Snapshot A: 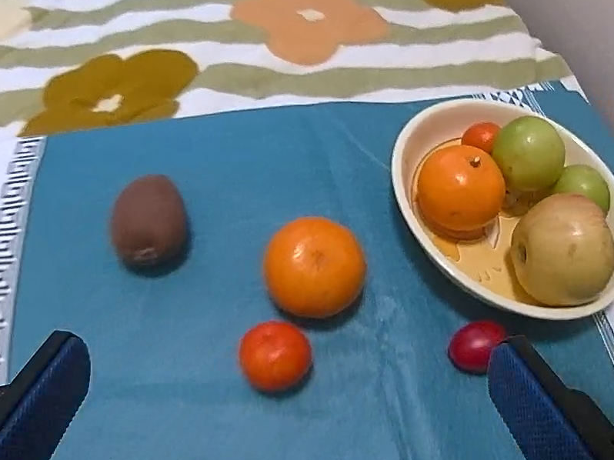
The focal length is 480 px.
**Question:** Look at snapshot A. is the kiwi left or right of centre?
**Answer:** left

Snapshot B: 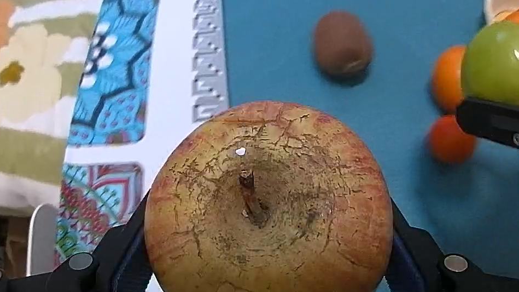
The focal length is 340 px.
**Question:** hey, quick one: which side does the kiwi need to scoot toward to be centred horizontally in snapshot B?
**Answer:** left

